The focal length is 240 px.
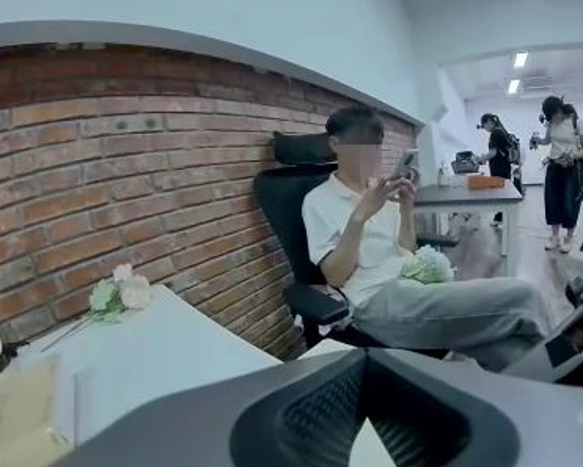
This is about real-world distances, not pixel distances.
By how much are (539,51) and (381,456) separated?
11.225 ft

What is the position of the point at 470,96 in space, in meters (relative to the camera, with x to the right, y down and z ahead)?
(3.899, -3.307, 3.980)

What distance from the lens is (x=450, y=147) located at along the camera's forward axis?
333.8 centimetres

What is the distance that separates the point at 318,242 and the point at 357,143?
36.1 centimetres

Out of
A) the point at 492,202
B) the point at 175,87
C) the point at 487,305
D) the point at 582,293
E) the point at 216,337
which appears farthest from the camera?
the point at 492,202

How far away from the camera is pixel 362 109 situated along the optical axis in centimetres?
75.9

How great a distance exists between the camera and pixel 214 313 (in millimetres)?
820

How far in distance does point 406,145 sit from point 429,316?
2.071 metres

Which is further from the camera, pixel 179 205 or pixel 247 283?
pixel 247 283

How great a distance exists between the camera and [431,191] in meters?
1.488

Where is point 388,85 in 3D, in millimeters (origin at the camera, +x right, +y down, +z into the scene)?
(667, -1138, 1520)

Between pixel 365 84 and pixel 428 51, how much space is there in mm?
1631

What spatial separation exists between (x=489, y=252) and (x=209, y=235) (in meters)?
2.665

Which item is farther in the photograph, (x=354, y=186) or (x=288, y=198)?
(x=288, y=198)

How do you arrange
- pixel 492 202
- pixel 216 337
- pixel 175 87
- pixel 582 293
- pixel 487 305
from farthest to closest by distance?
1. pixel 492 202
2. pixel 175 87
3. pixel 487 305
4. pixel 216 337
5. pixel 582 293

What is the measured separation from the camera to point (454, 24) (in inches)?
64.79

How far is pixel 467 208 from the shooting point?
99.7 centimetres

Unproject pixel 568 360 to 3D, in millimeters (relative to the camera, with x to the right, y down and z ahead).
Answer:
(167, 86, 72)

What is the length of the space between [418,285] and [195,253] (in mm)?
684

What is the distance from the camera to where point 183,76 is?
2.377ft

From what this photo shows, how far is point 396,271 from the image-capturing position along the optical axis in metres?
0.707

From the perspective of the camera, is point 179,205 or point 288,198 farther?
point 288,198

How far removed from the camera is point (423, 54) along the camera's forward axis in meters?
1.986
